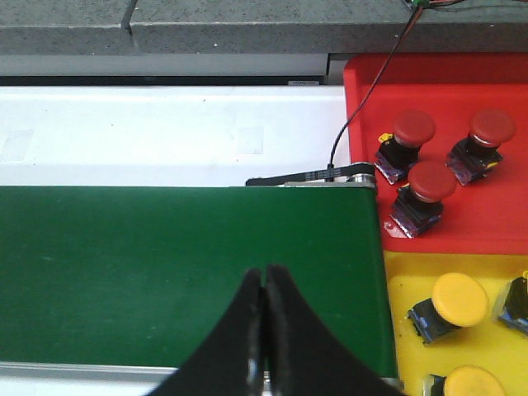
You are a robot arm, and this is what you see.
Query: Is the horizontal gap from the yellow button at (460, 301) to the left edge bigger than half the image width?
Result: yes
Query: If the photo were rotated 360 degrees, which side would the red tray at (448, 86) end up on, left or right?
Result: right
